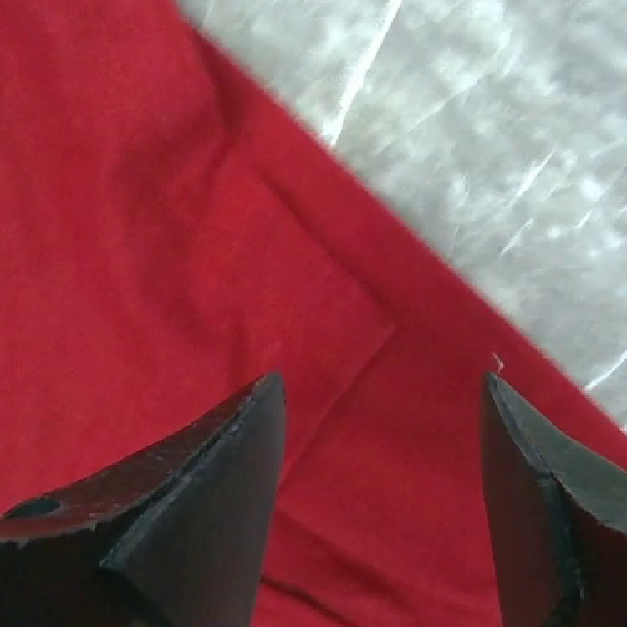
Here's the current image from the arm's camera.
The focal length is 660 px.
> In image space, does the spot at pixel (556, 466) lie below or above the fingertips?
below
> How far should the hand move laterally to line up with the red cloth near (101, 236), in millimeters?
left by 78mm
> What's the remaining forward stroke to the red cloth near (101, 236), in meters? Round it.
~0.05m
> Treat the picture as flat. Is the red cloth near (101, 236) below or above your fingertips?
above
